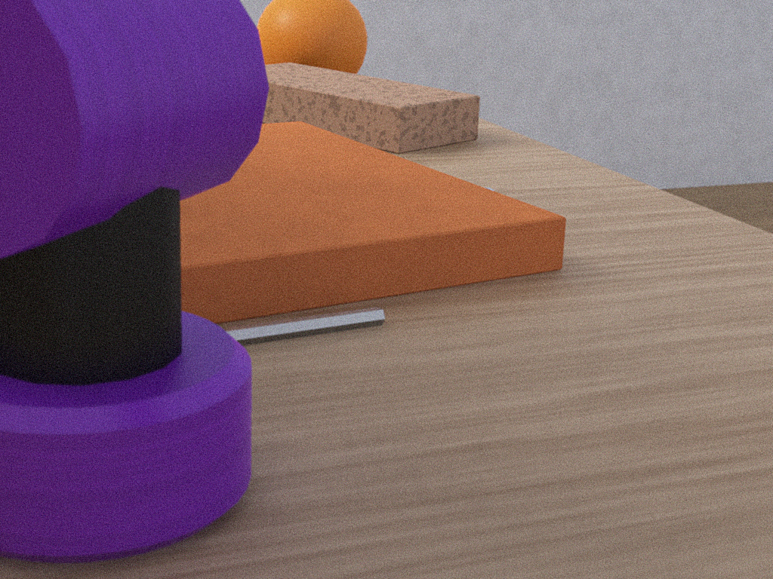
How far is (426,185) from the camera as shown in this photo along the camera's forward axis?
515 mm

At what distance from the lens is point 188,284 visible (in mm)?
398

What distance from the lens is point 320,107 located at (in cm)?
70.8

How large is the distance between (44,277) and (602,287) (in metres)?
0.25

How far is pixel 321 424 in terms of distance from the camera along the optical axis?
1.104 ft

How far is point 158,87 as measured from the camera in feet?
0.81

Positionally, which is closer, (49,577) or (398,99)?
(49,577)

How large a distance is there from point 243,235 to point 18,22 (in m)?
0.20

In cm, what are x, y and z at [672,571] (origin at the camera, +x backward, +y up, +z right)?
(-27.0, -6.0, 6.1)

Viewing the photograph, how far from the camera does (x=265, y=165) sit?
0.54m

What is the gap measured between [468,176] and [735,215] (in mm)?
3721

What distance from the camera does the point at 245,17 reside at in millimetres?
277

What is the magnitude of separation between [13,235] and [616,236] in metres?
0.33

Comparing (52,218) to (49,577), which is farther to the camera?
(49,577)

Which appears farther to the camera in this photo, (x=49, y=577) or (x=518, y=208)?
(x=518, y=208)

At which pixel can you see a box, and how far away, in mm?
[371, 108], 681 mm

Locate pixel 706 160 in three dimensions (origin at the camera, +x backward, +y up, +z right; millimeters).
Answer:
(-4558, 461, 1148)

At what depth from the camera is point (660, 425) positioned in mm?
344
